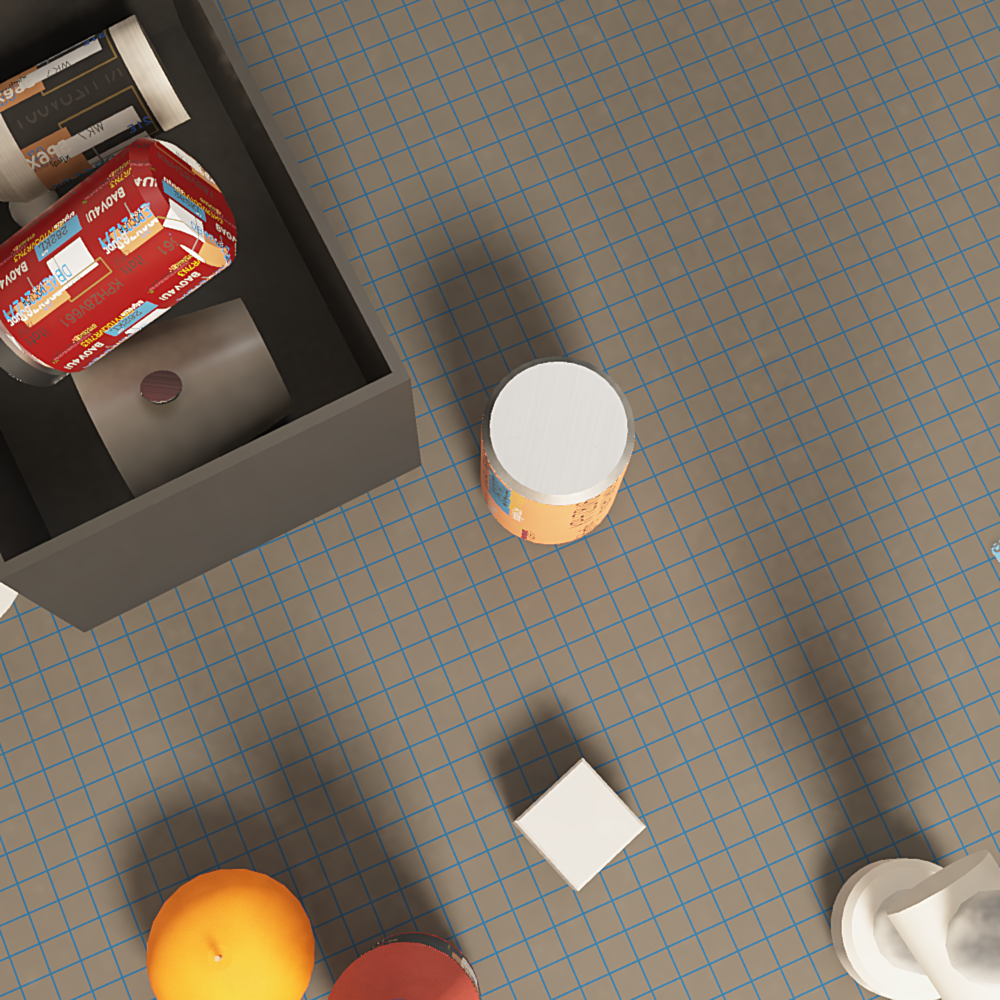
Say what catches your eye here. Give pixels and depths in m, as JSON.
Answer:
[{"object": "block", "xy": [579, 825], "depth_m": 0.845}, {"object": "coin", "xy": [161, 387], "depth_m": 0.838}]

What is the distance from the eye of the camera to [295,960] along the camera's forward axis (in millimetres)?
816

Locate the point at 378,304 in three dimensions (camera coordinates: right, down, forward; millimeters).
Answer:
(-67, -108, 948)

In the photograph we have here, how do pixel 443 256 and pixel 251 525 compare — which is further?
pixel 443 256

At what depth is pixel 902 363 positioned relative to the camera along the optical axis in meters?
0.945

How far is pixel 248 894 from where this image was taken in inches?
32.23

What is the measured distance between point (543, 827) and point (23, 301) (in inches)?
13.93

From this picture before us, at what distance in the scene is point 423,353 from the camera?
0.942 meters

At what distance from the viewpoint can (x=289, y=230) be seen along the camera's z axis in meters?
0.942

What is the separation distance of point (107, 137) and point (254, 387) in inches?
6.17

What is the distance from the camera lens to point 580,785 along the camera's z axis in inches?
33.44

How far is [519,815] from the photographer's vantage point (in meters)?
0.891

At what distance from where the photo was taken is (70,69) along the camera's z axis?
0.877 metres

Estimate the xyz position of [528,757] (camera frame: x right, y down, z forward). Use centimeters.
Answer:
(1.5, 13.5, 89.7)

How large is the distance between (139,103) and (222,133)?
0.088 m

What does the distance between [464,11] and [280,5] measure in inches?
4.17

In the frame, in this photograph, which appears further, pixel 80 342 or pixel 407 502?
pixel 407 502

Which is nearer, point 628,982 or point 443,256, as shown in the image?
point 628,982
